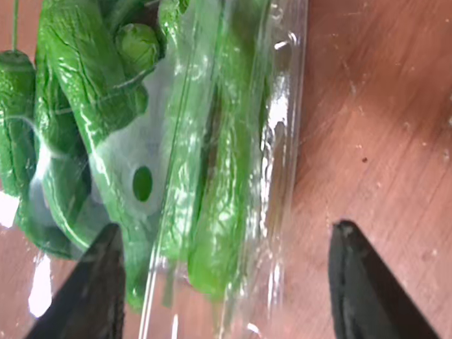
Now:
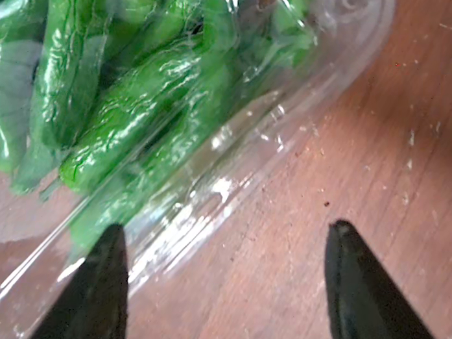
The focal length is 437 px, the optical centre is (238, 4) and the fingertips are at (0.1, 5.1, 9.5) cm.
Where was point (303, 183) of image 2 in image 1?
[340, 139]
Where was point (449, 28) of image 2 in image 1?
out of view
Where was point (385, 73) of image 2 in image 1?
[427, 29]
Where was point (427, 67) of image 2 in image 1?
out of view
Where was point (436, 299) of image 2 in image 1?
out of view
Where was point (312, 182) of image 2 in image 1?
[349, 138]
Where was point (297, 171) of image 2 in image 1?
[335, 128]
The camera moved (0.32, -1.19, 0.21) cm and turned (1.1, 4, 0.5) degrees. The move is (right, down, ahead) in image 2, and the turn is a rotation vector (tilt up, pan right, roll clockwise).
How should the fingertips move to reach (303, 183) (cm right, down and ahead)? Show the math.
In image 1: (340, 139)
Lens distortion: small
Corrected for the turn = (340, 139) rotated by (-1.1, -4, -0.5) degrees = (310, 146)
Shift in y = 146 − 183 = -37 px
Pixels from centre = 146 − 4 = 142 px
Depth = (focal length × move down − pixels from centre × move ahead) ÷ shift = (437 × (-1.19) − 142 × 0.21) ÷ (-37) = (-520.03 − 29.82) ÷ (-37) = -549.85 ÷ (-37) = 14.9 cm
Right of the camera ≈ 2.2 cm
Down from the camera ≈ 5.7 cm
From the fingertips = (right, down, depth) − fingertips = (2.2, 5.7, 14.9) − (0.1, 5.1, 9.5) = (2.1, 0.6, 5.4) cm
Between the fingers? no
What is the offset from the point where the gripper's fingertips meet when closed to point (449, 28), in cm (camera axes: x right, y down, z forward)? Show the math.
In image 1: out of view, so can't triangulate
Estimated depth ≈ 14.3 cm
Right of the camera = (x − centre x) × depth ÷ focal length = (449 − 238) × 14.3 ÷ 437 = 6.9 cm
Down from the camera = (y − centre y) × depth ÷ focal length = (28 − 4) × 14.3 ÷ 437 = 0.8 cm
From the fingertips = (right, down, depth) − fingertips = (6.9, 0.8, 14.3) − (0.1, 5.1, 9.5) = (6.8, -4.3, 4.8) cm
Between the fingers? no
